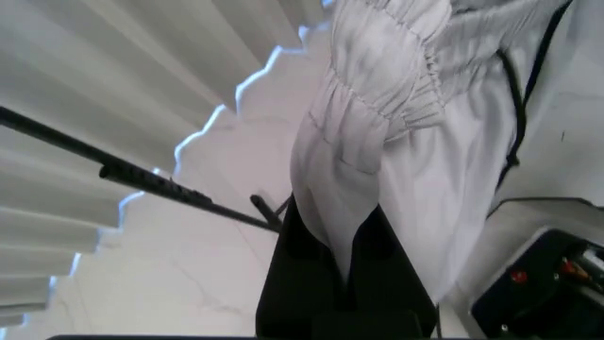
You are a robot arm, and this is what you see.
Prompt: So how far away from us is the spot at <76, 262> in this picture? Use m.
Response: around 1.45 m

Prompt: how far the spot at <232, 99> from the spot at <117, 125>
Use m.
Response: around 0.48 m

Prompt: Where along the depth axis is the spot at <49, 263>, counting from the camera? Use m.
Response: around 1.35 m

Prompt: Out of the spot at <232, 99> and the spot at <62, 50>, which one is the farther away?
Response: the spot at <232, 99>

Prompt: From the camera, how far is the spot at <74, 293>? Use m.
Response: around 1.41 m

